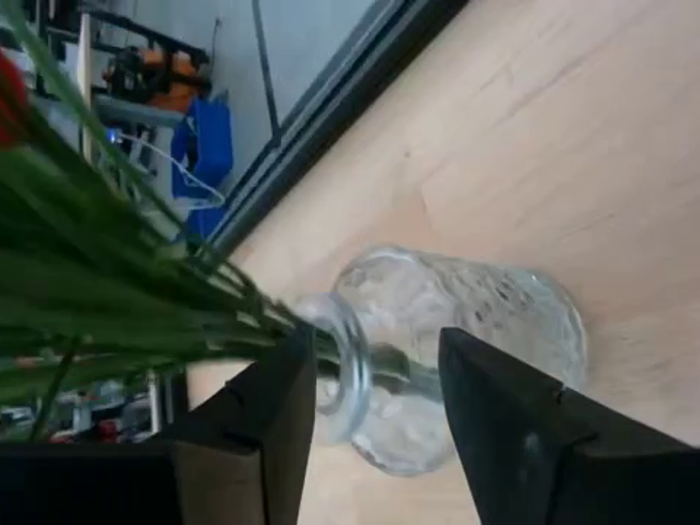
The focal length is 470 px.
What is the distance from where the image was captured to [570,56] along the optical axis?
18.2 cm

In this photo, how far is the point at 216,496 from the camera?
4.2cm

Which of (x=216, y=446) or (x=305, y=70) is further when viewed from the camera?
(x=305, y=70)

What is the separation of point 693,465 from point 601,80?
0.167m

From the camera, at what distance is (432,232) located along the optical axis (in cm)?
23.9

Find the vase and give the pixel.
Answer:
(503, 318)

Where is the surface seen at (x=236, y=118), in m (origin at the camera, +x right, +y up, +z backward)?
(-0.649, 0.820, -2.660)

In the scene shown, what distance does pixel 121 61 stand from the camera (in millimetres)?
2839

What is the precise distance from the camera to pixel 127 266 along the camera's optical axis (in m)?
0.100

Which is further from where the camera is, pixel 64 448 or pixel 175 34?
pixel 175 34

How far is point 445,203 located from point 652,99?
0.310ft

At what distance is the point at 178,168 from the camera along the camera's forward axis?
289.6 centimetres

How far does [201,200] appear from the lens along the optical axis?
3088mm

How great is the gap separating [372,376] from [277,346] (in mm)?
38

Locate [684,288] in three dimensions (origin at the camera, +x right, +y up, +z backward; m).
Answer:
(0.105, -0.008, -0.151)

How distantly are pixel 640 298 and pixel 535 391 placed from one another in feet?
0.368

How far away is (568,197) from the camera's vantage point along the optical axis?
0.182 metres

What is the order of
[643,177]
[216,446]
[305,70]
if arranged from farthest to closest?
[305,70], [643,177], [216,446]
